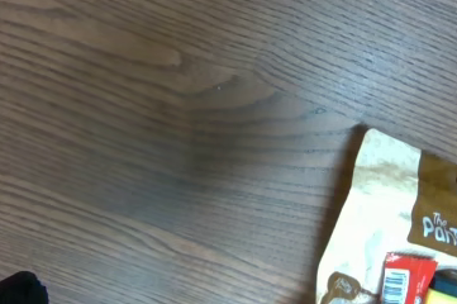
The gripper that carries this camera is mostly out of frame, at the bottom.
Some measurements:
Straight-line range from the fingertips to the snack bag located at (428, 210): 200 mm.
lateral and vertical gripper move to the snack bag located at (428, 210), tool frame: Right: 111 mm, down: 77 mm.
